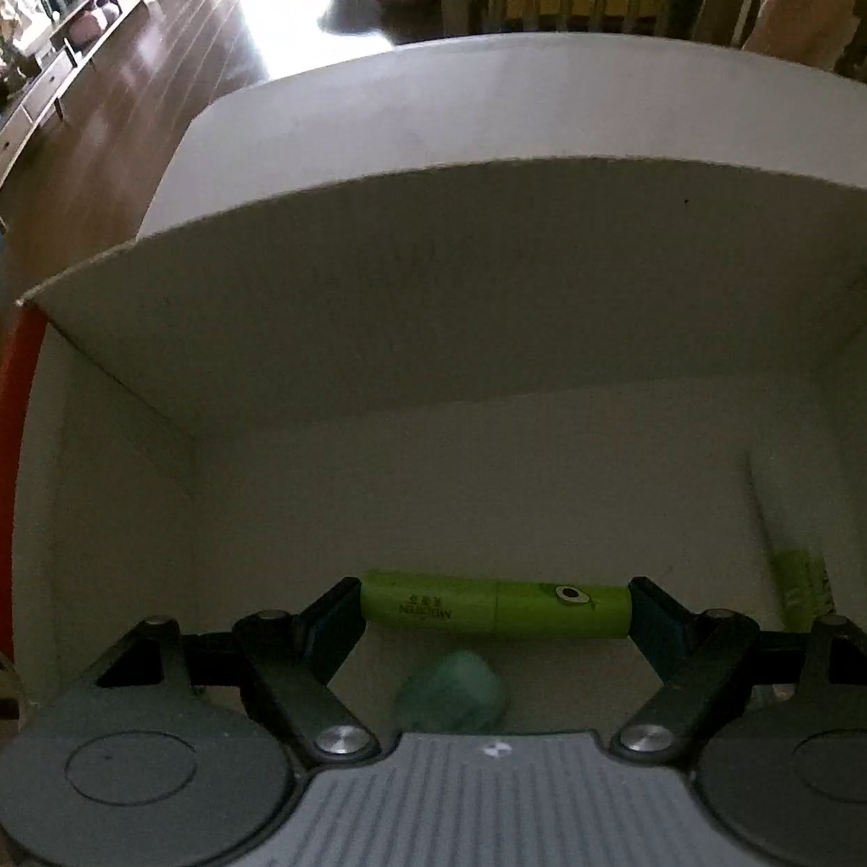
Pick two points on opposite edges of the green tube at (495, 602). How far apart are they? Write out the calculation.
Real size ≈ 1.5 cm
Edge pixels: (494, 635), (497, 581)
Size in the image = √((497 − 494)² + (635 − 581)²) = 54 px
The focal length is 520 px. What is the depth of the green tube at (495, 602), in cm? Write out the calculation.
Depth = focal length × real size / size in the image = 520 × 1.5 / 54 = 14.4 cm
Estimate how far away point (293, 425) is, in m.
0.183
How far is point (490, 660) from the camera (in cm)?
16.6
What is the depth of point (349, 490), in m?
0.181
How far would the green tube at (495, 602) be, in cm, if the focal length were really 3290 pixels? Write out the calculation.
Depth = focal length × real size / size in the image = 3290 × 1.5 / 54 = 91.4 cm
